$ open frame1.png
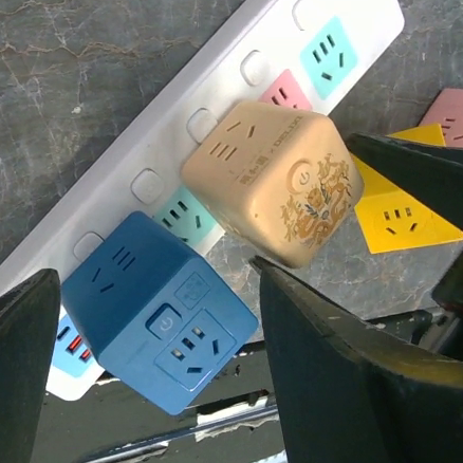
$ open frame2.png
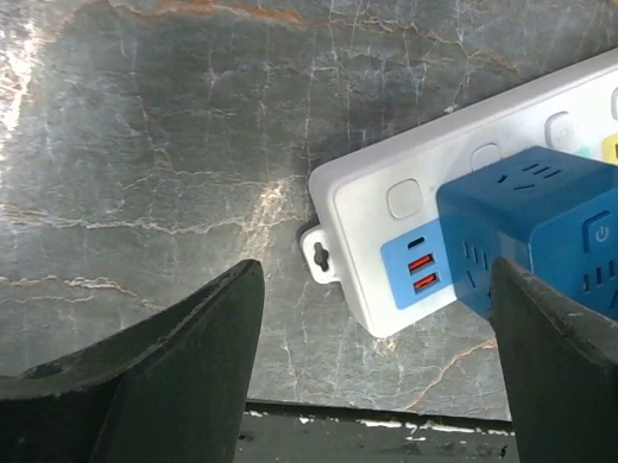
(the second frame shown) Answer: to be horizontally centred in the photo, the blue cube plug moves left.
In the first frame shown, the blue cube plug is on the left.
